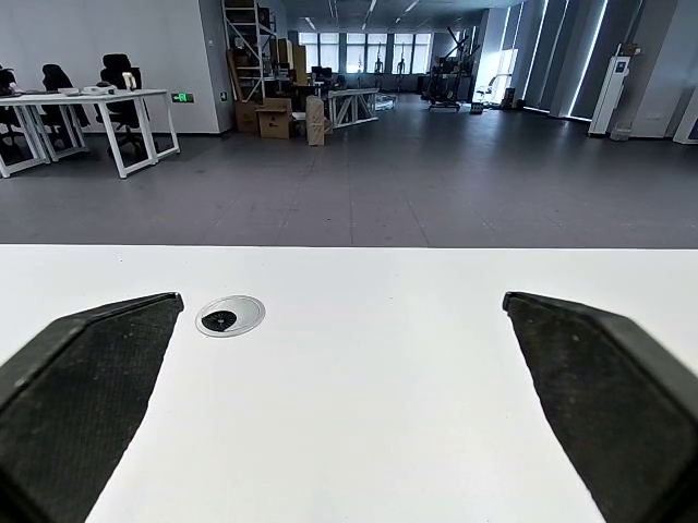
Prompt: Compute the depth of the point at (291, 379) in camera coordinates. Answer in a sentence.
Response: Measured from the camera, the point at (291, 379) is 0.237 meters away.

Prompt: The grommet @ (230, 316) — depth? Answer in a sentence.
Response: Measured from the camera, the grommet @ (230, 316) is 0.297 meters away.

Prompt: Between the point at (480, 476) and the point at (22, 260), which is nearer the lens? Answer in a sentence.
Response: Out of the point at (22, 260) and the point at (480, 476), closest to the camera is the point at (480, 476).

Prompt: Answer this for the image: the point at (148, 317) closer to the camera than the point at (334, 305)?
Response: Yes

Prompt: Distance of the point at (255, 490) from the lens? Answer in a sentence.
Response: From where the picture was taken, the point at (255, 490) is about 0.175 meters away.

